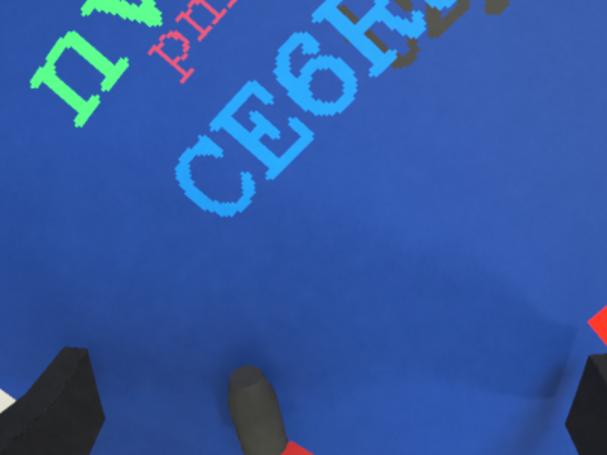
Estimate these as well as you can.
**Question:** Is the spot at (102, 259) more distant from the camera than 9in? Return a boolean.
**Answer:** false

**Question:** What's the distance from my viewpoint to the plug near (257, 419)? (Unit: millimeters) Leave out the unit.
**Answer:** 113

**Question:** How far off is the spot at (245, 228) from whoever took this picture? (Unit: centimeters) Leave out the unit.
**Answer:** 11

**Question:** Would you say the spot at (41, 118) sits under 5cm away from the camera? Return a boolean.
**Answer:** false

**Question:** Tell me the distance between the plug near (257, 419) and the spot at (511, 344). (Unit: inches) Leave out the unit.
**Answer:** 2

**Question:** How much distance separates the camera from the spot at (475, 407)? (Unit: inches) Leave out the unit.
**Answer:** 5

